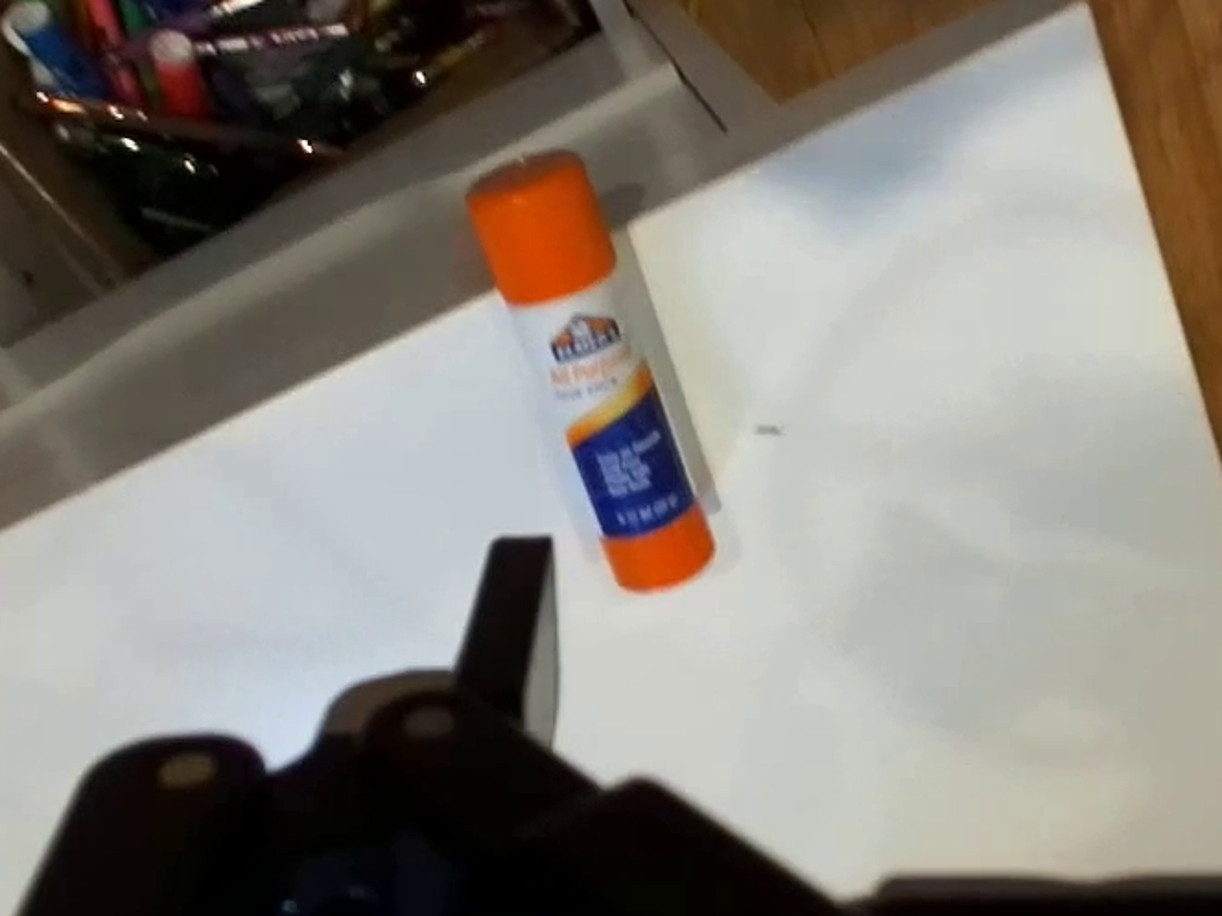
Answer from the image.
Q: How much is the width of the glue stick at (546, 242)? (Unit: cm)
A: Looks like 2.4 centimetres.
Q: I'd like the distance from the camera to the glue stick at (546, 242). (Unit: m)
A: Close to 0.289 metres.
